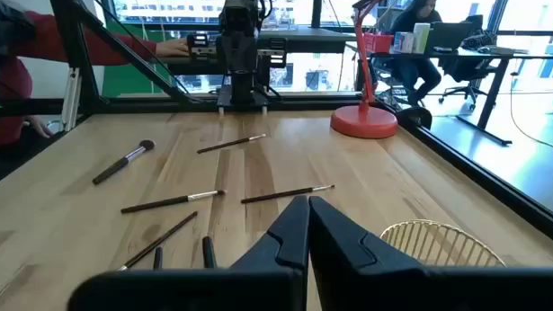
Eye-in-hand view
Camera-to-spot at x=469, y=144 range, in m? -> About 2.650 meters from the camera.
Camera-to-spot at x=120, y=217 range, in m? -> About 0.368 meters from the camera.
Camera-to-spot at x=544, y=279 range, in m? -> About 0.034 meters from the camera.
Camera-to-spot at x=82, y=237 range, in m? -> About 0.337 meters from the camera.
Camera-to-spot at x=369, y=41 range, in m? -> About 2.308 meters from the camera.
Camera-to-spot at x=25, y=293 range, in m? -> About 0.272 meters from the camera.
